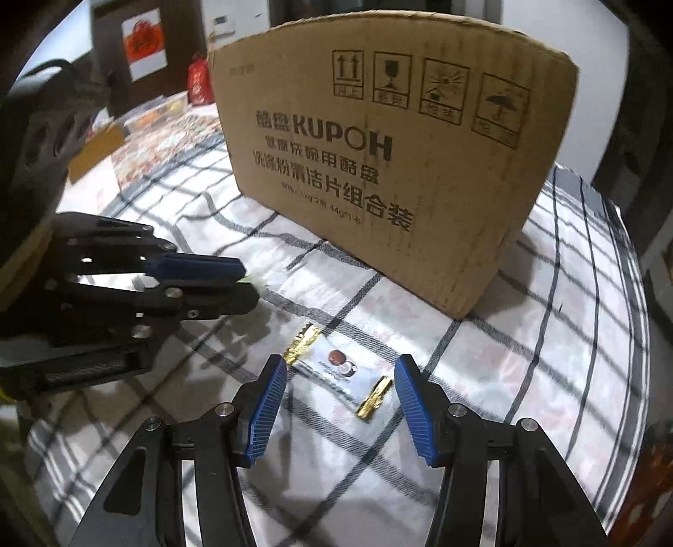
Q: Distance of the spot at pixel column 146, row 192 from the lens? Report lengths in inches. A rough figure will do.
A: The spot at pixel column 146, row 192 sits about 11 in away.
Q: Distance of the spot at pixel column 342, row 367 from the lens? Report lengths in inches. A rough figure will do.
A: The spot at pixel column 342, row 367 sits about 5 in away.
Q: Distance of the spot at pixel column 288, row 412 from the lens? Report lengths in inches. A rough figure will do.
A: The spot at pixel column 288, row 412 sits about 5 in away.
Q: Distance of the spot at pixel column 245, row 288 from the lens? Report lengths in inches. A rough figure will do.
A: The spot at pixel column 245, row 288 sits about 5 in away.
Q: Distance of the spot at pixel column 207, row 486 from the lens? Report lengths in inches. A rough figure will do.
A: The spot at pixel column 207, row 486 sits about 2 in away.
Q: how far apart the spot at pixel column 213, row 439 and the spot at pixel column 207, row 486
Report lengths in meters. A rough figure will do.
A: It's about 0.02 m.
